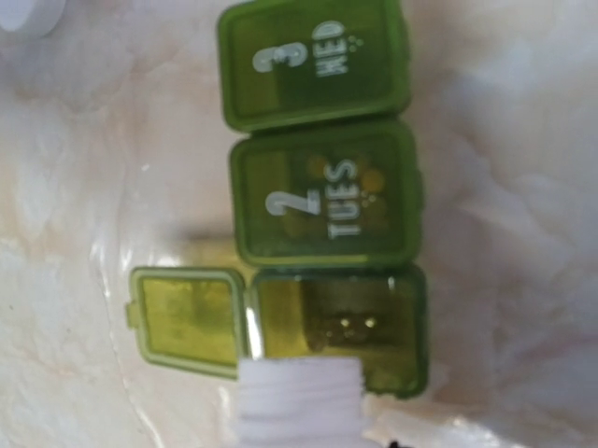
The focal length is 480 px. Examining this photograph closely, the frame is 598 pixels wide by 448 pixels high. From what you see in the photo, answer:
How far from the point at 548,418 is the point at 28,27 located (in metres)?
0.20

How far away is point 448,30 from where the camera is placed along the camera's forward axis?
0.336 ft

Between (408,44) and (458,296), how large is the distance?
0.06 metres

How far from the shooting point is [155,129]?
141mm

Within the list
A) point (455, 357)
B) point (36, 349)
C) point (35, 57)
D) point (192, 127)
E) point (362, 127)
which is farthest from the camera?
point (36, 349)

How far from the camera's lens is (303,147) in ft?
0.31

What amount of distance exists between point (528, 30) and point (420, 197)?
0.05 metres

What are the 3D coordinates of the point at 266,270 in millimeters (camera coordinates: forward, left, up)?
(106, 6, -10)

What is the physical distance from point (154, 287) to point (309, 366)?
6.1 cm

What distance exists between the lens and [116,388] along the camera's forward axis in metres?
0.16

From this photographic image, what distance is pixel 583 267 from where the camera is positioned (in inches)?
3.81

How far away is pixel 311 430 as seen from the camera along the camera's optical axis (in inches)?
3.09

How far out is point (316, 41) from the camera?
9.1 cm

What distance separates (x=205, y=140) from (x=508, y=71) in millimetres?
82

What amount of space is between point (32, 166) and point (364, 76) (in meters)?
0.14

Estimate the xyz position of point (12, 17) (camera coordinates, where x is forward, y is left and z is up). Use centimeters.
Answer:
(14.7, 10.0, 7.4)

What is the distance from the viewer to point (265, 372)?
0.08 m

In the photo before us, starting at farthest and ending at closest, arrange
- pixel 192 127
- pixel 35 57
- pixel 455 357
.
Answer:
pixel 35 57, pixel 192 127, pixel 455 357

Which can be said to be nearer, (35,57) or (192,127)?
(192,127)

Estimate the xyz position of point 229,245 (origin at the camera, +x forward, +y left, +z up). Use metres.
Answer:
(0.135, 0.018, -0.006)

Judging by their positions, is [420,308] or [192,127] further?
[192,127]

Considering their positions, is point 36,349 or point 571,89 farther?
point 36,349

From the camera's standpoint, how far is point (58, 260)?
169 millimetres
